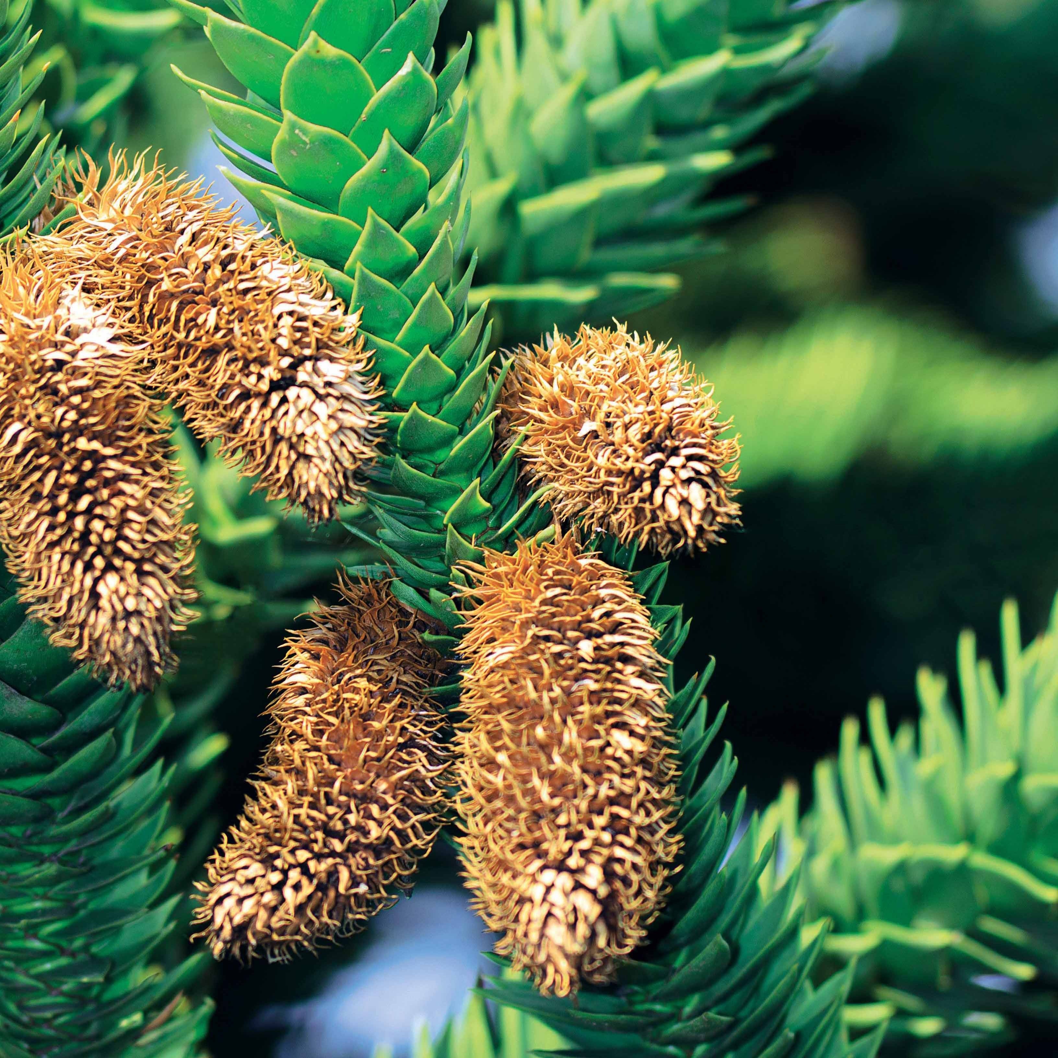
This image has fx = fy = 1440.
Tell me how far into the scene the male pollen cone located at x=564, y=764 sits, measured from the camera. Measure in millimeters. Number only.
326
The spot at pixel x=141, y=332 from the male pollen cone located at x=564, y=764, distance in millimeters? Number only.
148
Which is more close to camera, the spot at pixel x=48, y=305 or the spot at pixel x=508, y=472?
spot at pixel x=48, y=305
Please tell me the depth of the spot at pixel x=290, y=899 as seen from the camera. Measure in millimeters. Number only.
348
